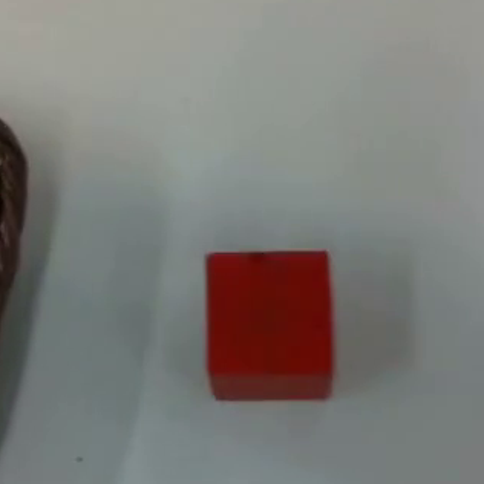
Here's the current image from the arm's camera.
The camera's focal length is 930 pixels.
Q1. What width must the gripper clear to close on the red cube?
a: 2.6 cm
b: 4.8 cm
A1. b

